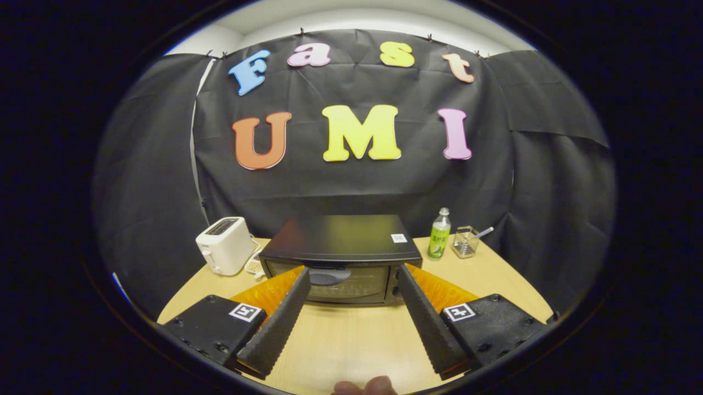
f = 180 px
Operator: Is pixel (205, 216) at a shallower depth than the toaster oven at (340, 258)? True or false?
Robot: False
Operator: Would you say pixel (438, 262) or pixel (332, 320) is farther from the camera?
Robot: Pixel (438, 262) is the more distant one.
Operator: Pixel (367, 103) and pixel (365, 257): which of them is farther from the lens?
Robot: My answer is pixel (367, 103).
